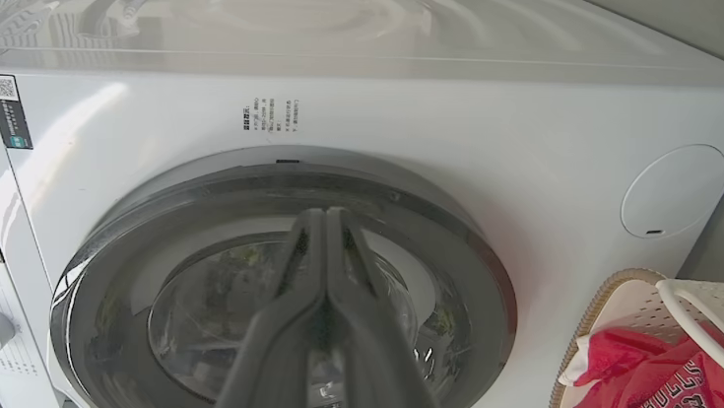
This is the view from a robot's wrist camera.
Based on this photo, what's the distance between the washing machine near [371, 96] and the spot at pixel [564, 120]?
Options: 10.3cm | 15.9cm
15.9cm

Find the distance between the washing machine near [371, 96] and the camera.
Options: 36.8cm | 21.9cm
36.8cm

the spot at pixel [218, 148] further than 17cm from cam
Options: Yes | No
Yes

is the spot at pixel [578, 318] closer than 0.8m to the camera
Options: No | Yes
Yes

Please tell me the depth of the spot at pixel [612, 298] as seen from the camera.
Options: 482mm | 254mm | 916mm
482mm

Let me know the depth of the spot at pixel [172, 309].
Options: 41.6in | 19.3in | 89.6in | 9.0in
19.3in

